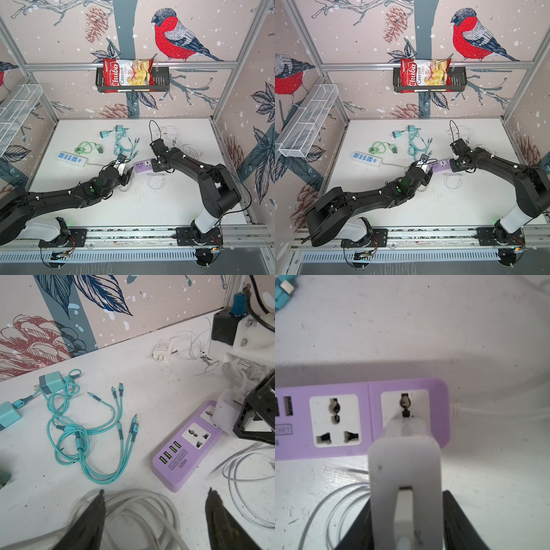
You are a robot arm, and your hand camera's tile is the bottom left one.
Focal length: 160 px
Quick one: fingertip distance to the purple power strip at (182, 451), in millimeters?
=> It's 142 mm.
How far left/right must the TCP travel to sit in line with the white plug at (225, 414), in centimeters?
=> 10.6 cm right.
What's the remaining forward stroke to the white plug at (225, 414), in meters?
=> 0.139 m in the pointing direction.
